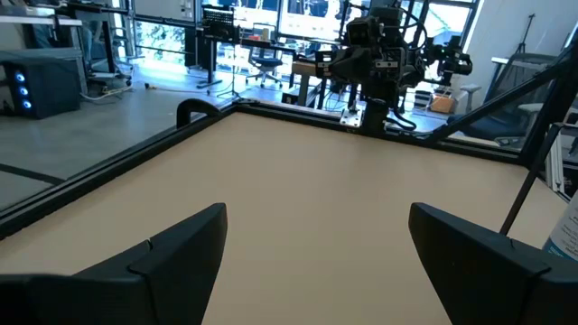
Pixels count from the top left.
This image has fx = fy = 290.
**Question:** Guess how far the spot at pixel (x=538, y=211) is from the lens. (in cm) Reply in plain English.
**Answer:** The z-distance from the camera to the spot at pixel (x=538, y=211) is 50.1 cm.

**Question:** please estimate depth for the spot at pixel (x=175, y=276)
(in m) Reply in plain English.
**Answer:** The distance from the camera to the spot at pixel (x=175, y=276) is 0.070 m.

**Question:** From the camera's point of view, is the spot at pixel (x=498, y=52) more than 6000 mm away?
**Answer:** no

